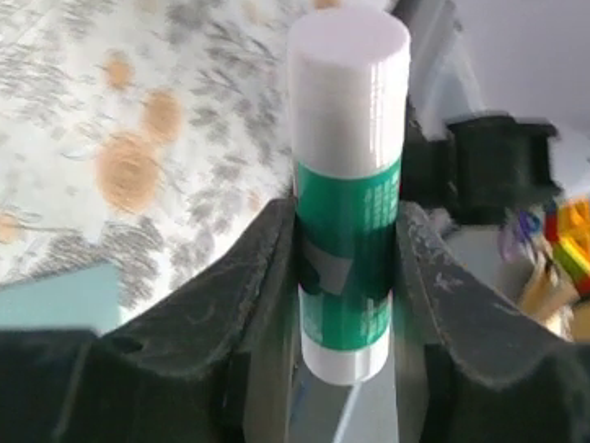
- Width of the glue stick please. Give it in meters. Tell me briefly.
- It measures about 0.017 m.
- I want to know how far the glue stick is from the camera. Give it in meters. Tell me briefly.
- 0.109 m or so.
